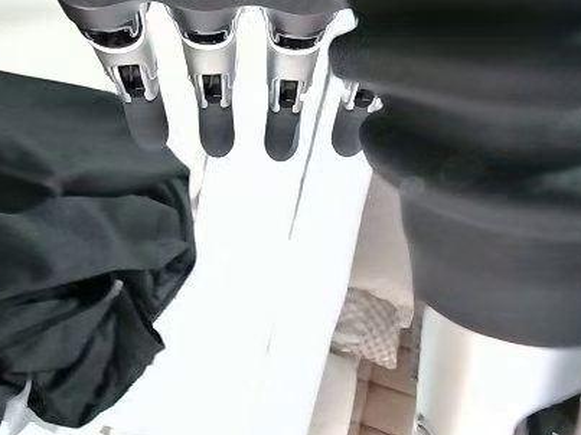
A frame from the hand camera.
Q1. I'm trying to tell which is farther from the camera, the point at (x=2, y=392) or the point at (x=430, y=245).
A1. point at (x=2, y=392)

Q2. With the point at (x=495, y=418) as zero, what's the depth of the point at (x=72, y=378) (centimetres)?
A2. 24.5

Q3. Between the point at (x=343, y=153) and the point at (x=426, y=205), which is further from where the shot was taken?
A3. point at (x=343, y=153)

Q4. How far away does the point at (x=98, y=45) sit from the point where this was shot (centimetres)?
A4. 11.7

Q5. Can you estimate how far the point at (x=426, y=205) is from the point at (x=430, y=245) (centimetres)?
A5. 0.7

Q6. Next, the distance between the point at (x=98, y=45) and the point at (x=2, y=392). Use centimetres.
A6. 27.8

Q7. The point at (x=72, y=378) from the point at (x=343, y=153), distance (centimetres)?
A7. 28.1

